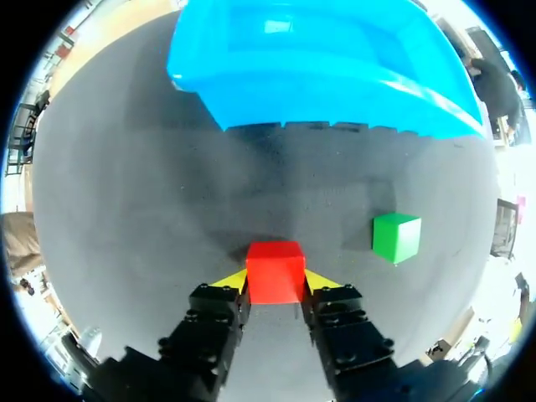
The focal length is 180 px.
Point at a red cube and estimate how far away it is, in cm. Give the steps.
Location: (274, 270)
Edge pixels: (246, 273), (306, 273)
Size in pixels = 306 - 246 = 60 px
True size ≈ 3.2 cm
Distance = focal length · true size / size in pixels = 180 · 3.2 / 60 = 9.6 cm
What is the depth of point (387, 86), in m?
0.046
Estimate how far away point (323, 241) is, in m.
0.119
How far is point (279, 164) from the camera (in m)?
0.109
